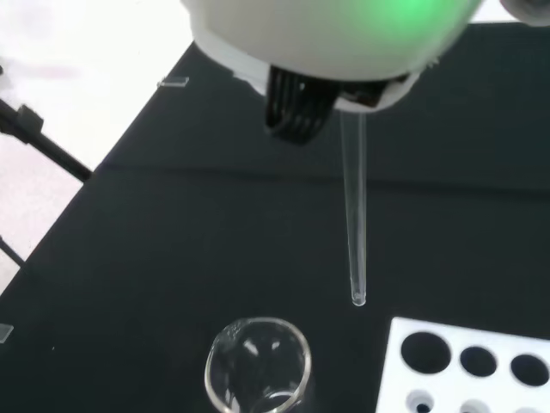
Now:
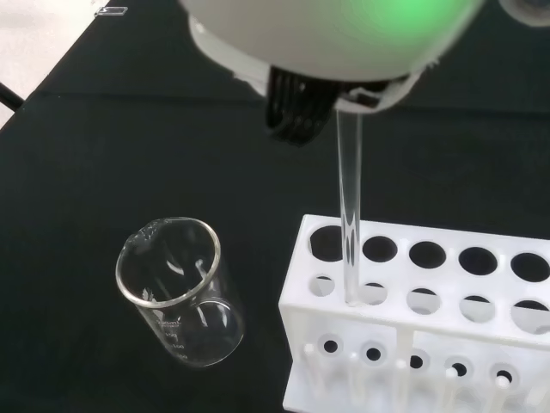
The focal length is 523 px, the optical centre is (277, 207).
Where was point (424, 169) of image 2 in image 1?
[502, 254]
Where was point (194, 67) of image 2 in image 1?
[256, 140]
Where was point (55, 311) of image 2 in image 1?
[130, 400]
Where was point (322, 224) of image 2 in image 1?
[412, 330]
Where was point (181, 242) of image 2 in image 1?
[266, 342]
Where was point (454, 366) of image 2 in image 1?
out of view
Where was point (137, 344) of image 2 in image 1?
out of view
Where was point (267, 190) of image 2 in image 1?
[338, 272]
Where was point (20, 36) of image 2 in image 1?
[68, 86]
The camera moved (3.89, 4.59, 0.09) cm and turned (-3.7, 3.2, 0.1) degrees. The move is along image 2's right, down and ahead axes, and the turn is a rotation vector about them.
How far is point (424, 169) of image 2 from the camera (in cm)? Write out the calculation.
Match in image 1: (502, 254)
Lens distortion: small
Without the rotation = (502, 254) rotated by (3.7, -3.2, -0.1) degrees = (467, 219)
Shift in y = 219 - 169 = 50 px
Pixels from centre = 219 - 207 = 12 px
Depth = (focal length * move down - pixels from centre * move ahead) / shift = (523 * 4.59 - 12 * 0.09) / 50 = (2400.57 - 1.08) / 50 = 2399.49 / 50 = 48.0 cm
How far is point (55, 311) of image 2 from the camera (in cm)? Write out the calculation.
Match in image 1: (130, 400)
Lens distortion: small
Without the rotation = (130, 400) rotated by (3.7, -3.2, -0.1) degrees = (102, 366)
Shift in y = 366 - 311 = 55 px
Pixels from centre = 366 - 207 = 159 px
Depth = (focal length * move down - pixels from centre * move ahead) / shift = (523 * 4.59 - 159 * 0.09) / 55 = (2400.57 - 14.31) / 55 = 2386.26 / 55 = 43.4 cm
